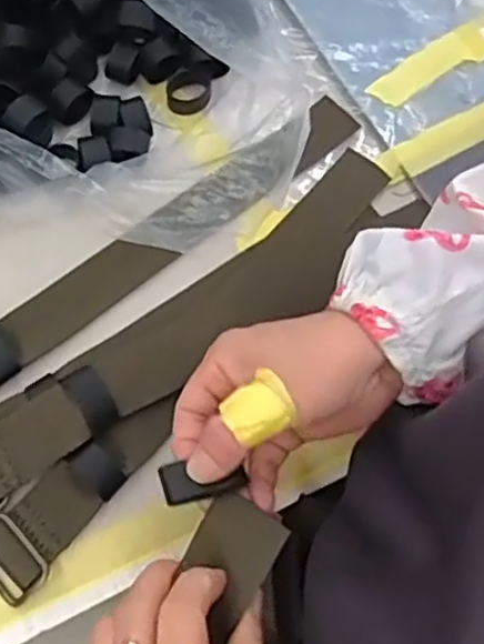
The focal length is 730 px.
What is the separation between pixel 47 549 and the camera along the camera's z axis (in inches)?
15.63

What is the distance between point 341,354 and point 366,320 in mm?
19

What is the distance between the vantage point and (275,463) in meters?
0.372

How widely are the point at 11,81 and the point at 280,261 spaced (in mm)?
209

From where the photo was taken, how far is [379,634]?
0.273m

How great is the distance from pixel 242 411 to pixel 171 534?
0.388ft

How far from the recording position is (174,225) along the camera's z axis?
42.8 cm

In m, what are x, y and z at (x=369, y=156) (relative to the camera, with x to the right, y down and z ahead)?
(0.082, -0.112, 0.489)

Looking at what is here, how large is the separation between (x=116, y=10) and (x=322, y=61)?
0.488ft

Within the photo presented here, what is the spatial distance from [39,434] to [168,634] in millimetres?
141

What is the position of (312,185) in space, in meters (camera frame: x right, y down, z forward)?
(0.043, -0.090, 0.477)

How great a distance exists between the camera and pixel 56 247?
17.51 inches

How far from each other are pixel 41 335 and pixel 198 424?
125 millimetres

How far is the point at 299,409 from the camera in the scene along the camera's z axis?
33.5 cm

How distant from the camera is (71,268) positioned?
0.443 meters

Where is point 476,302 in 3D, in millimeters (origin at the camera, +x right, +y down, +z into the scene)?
(96, -11, 327)

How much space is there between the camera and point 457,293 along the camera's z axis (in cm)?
32.7

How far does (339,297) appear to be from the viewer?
1.153ft
